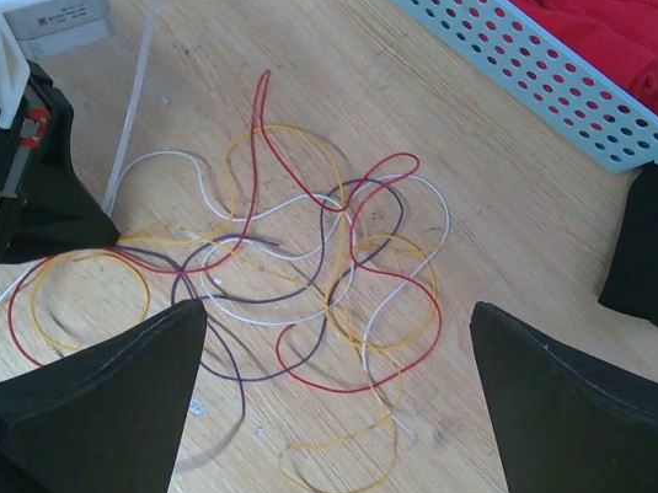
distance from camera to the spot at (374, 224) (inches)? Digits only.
14.0
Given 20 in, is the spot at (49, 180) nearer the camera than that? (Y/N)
Y
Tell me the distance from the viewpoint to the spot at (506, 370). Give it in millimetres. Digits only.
117
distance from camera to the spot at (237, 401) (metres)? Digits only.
0.330
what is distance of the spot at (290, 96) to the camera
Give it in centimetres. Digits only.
36.9
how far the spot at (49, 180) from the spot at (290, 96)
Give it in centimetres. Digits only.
17.8
